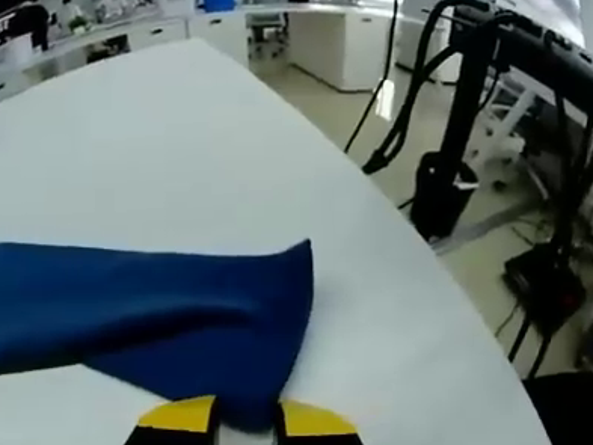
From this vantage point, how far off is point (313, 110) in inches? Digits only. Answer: 88.2
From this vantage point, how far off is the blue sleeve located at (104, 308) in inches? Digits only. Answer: 5.4
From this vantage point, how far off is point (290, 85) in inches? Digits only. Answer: 104.8
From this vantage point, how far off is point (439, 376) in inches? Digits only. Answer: 5.0
